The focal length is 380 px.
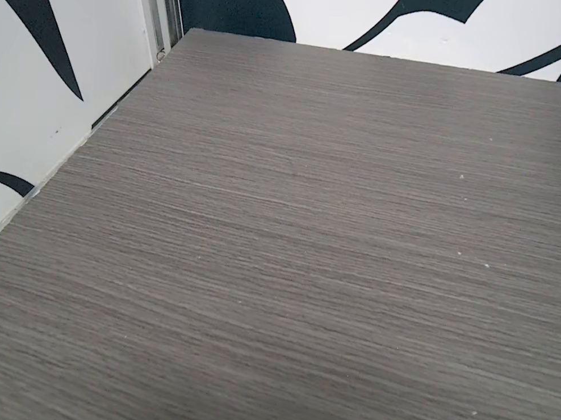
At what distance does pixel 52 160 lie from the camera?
1.082ft

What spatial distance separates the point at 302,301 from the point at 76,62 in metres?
0.306

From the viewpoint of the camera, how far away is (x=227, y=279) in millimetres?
204

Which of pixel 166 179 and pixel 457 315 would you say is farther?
pixel 166 179

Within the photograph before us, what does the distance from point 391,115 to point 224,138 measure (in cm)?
13.8

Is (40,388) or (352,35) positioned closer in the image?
(40,388)

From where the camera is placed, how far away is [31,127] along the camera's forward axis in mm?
311

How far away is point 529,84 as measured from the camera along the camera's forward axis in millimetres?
372

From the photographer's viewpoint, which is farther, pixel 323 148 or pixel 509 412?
pixel 323 148

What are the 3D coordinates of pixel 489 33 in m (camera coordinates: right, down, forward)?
(0.197, -0.157, 0.395)

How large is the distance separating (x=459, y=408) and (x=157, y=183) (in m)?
0.208

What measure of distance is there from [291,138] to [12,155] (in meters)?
0.226

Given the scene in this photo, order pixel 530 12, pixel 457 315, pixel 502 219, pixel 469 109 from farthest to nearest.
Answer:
pixel 530 12
pixel 469 109
pixel 502 219
pixel 457 315

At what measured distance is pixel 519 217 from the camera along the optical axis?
0.249 m

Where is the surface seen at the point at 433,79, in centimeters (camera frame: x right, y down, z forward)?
(13.8, -11.1, 37.1)

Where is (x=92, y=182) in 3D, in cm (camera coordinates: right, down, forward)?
(-12.9, -1.8, 25.2)

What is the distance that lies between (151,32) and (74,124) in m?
0.140

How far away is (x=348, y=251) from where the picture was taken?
0.223 meters

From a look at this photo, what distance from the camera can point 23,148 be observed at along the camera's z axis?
0.999 ft

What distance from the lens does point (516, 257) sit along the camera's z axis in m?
0.227

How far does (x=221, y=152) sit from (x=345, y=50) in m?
0.196

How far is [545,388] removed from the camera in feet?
0.572

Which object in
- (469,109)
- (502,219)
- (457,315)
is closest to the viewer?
(457,315)
